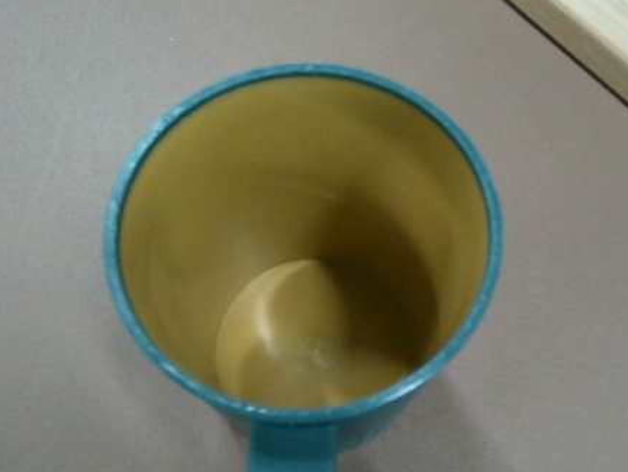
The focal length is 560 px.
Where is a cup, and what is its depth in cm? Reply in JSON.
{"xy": [303, 227], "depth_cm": 18.7}
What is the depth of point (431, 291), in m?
0.178
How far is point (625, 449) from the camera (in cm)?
19.5
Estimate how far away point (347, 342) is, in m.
0.203
